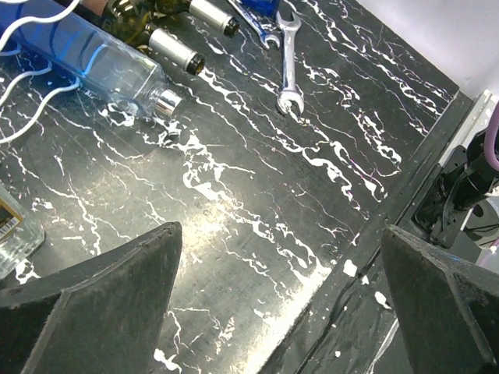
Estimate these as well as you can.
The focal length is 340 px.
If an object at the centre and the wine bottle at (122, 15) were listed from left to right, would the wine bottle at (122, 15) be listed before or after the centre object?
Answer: Before.
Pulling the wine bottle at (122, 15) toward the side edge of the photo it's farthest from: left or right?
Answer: Right.
